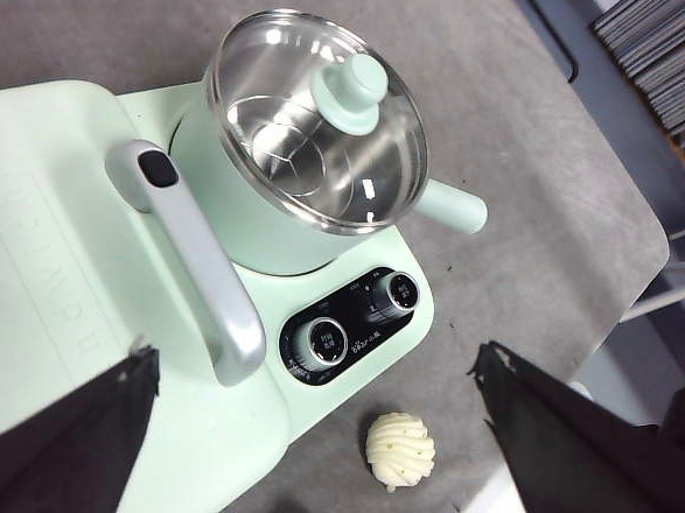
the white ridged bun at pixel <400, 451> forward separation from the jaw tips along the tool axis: 21 cm
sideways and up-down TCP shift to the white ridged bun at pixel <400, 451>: 6 cm right and 22 cm down
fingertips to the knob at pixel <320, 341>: 23 cm
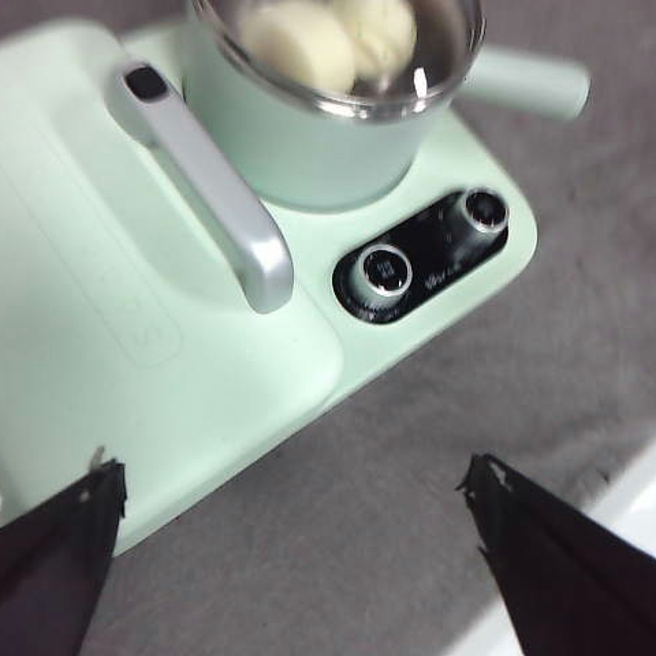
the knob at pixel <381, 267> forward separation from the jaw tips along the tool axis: 23 cm
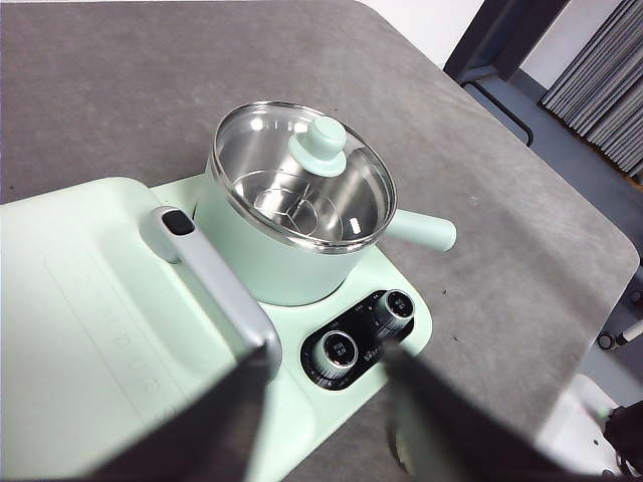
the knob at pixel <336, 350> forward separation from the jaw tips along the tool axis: 20 cm
